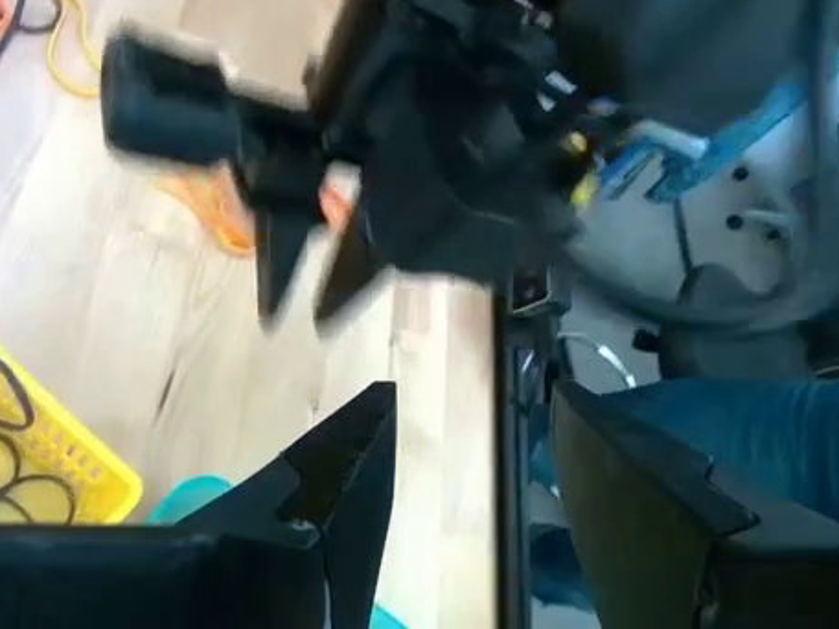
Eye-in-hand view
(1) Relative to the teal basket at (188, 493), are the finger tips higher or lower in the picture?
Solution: higher
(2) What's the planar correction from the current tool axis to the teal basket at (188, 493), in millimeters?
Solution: left by 102 millimeters and down by 108 millimeters
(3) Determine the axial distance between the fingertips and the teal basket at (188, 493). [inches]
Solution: approximately 4.6 inches
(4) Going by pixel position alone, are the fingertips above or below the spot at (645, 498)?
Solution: above
